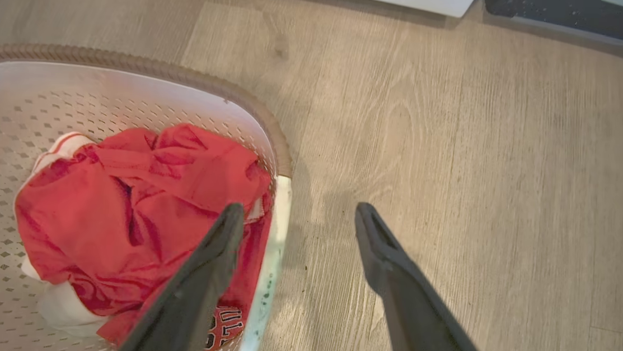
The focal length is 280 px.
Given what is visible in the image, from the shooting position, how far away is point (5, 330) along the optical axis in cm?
20.1

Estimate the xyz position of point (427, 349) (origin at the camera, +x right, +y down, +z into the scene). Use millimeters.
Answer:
(26, 39, 64)

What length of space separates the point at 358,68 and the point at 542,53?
0.846 ft

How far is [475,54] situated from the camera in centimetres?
36.7

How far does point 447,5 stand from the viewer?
32.5 cm

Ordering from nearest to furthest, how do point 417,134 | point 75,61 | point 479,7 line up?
point 75,61, point 417,134, point 479,7

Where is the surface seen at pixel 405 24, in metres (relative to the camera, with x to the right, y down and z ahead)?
(0.127, -0.203, 0.369)

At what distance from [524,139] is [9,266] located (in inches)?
22.80

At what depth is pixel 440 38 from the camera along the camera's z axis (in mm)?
368

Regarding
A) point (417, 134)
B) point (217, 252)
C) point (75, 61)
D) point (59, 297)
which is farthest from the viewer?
point (417, 134)

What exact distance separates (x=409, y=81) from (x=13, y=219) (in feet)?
1.517

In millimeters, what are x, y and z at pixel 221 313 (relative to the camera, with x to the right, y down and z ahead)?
(-81, 124, 246)

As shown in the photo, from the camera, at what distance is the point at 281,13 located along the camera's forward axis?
0.362 metres

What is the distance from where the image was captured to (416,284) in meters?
0.076

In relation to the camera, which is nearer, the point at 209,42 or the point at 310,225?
the point at 310,225

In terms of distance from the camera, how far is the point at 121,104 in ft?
0.743

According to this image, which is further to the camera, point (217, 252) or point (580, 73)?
point (580, 73)

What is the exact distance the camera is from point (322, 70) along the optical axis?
0.350m

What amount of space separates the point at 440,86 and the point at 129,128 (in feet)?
1.197

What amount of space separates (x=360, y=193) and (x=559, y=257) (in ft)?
0.777

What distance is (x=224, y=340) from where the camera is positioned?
240 mm

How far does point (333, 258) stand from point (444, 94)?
24.6cm

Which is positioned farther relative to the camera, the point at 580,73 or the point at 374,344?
the point at 580,73
